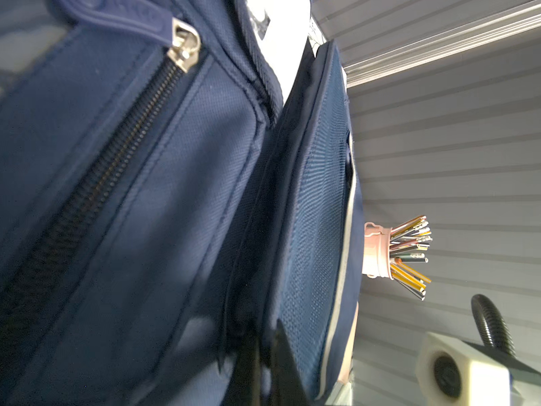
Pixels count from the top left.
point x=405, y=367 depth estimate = 22.0 in
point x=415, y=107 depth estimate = 22.7 in
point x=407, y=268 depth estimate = 17.5 in
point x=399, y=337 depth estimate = 22.5 in
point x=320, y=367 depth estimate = 5.4 in
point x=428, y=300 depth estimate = 21.3 in
